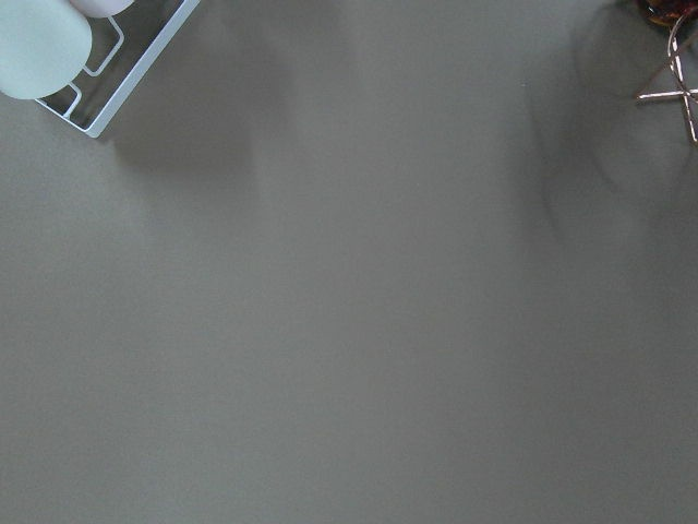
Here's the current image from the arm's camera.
Camera distance of the surface at 648,453?
36.1 centimeters
What depth does the camera see the surface at 551,349 at?
37.7 centimeters
In this image, is the surface at 651,260 over 22 centimeters away from the camera? (yes/no)
Yes
What distance is the surface at 245,403 from the camera at?
38.5 centimeters
How far is the surface at 253,80 located from the surface at 406,90?
12.8 centimeters
